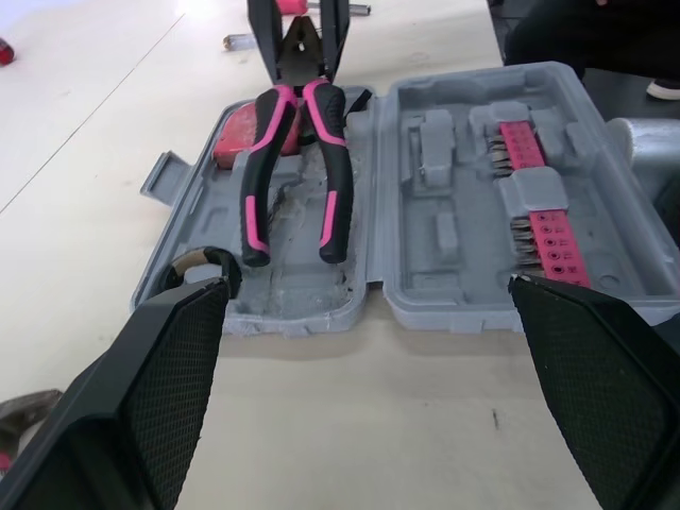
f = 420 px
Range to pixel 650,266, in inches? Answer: roughly 6.8 in
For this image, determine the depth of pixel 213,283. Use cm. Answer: roughly 9.2 cm
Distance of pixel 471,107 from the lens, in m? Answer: roughly 0.285 m
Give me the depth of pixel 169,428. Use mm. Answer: roughly 68 mm
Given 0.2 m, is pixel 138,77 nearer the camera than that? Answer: no
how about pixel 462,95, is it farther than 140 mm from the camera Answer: yes
